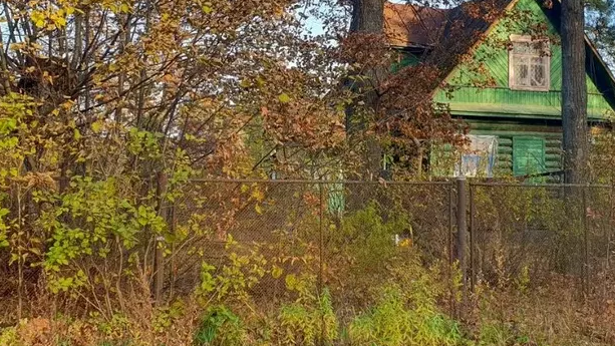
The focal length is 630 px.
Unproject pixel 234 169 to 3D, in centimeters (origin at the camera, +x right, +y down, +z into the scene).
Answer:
(-77, -3, 672)

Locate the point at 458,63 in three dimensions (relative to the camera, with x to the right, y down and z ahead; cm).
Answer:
(280, -202, 1165)

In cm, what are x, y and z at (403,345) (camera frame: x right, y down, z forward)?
(78, 139, 508)

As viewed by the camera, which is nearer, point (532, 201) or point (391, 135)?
point (532, 201)

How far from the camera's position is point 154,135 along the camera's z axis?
5762 mm

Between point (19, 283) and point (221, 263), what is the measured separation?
1720 millimetres

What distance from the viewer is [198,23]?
21.3ft

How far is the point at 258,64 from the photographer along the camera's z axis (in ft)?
23.4

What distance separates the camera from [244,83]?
6.65 m

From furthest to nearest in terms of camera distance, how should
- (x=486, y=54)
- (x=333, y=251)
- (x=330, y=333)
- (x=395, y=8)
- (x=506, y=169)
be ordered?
(x=395, y=8), (x=486, y=54), (x=506, y=169), (x=333, y=251), (x=330, y=333)

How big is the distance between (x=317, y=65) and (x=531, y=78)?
39.5 feet

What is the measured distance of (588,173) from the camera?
368 inches

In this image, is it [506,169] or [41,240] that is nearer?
[41,240]

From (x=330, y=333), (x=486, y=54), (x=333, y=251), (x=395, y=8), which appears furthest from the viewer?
(x=395, y=8)

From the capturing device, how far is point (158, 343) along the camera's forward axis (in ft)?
15.8

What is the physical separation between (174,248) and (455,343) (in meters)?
2.73

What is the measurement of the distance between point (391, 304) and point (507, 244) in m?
2.47

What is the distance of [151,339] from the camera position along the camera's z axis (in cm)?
476

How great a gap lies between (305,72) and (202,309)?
3.46 meters

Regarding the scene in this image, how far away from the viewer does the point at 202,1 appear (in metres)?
6.27

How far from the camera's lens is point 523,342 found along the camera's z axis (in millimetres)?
5975

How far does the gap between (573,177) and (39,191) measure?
25.0ft

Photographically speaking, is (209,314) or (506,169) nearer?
(209,314)
